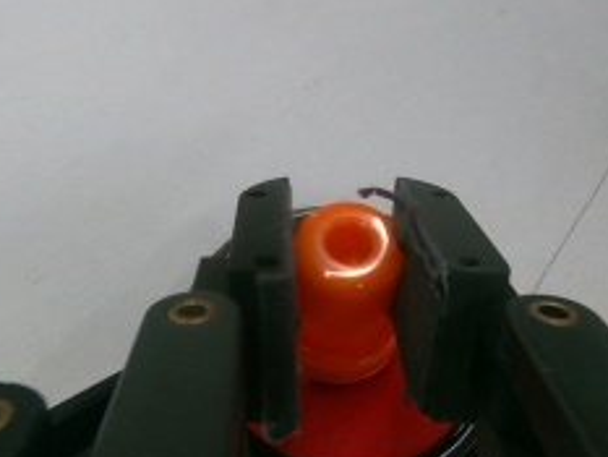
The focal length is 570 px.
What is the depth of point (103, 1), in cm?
18.5
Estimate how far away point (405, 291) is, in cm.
9.5
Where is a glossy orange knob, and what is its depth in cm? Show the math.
Position in the image: (345, 249)
Edges: (349, 204), (349, 379)
Span in the image = 379 − 204 = 175 px
Actual span ≈ 3.1 cm
Depth = focal length × actual span ÷ span in the image = 570 × 3.1 ÷ 175 = 10.1 cm
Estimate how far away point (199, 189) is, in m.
0.147
